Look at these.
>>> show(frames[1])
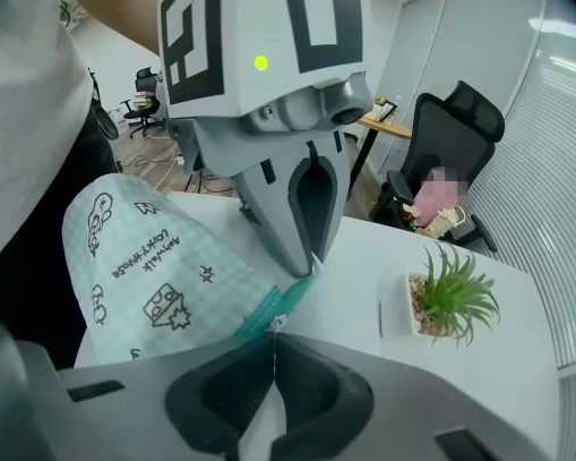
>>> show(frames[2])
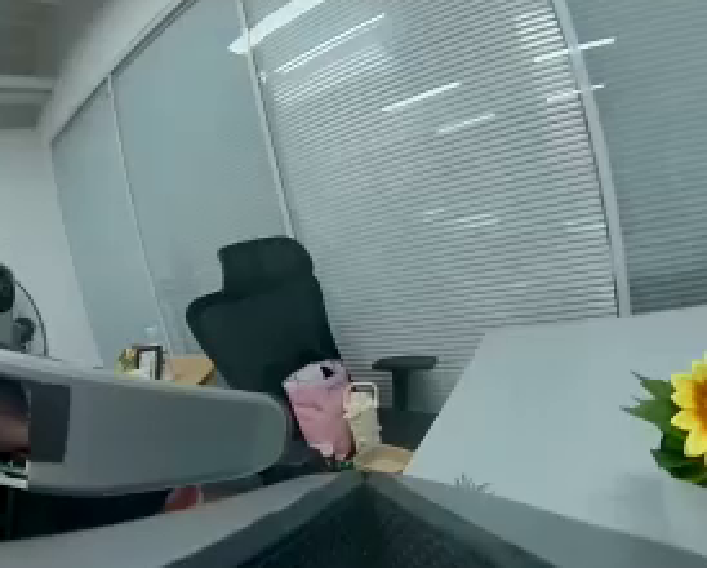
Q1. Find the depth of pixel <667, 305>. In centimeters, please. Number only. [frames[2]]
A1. 90.8

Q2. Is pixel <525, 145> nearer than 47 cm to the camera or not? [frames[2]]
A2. nope

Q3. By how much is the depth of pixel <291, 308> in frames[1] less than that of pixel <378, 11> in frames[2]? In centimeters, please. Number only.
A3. 99.9

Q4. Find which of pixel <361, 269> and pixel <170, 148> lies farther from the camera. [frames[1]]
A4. pixel <170, 148>

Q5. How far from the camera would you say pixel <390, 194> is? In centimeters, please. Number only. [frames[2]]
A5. 125.1

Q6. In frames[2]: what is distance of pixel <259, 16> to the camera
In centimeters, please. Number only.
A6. 132.8

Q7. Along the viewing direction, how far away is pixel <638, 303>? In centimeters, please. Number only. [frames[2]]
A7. 95.0

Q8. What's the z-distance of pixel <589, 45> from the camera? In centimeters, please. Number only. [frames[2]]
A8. 86.5

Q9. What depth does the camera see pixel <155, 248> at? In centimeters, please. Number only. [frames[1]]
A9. 9.3

